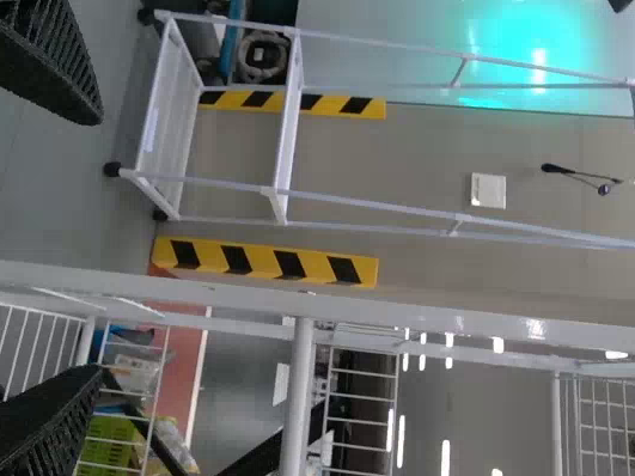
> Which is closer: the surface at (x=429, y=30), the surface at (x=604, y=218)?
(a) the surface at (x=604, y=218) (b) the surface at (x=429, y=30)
a
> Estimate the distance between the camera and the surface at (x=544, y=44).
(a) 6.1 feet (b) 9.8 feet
a
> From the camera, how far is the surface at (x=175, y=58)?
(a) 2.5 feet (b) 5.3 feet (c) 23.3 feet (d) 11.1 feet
b
